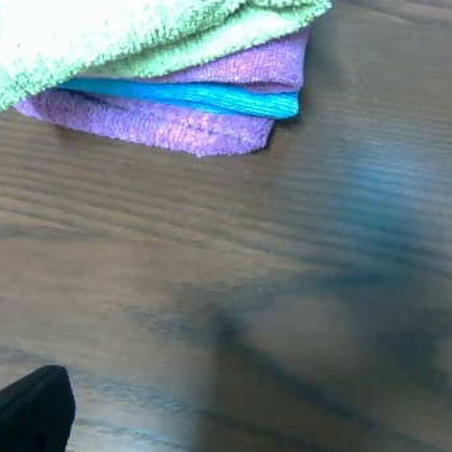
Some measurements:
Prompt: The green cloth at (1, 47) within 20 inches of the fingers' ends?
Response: yep

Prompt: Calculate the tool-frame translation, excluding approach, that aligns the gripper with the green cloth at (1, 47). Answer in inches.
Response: left 3.9 inches, up 2.6 inches

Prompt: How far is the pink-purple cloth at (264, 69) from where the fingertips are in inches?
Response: about 5.7 inches

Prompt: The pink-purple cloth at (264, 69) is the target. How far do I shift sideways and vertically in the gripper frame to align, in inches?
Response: right 0.1 inches, up 2.2 inches

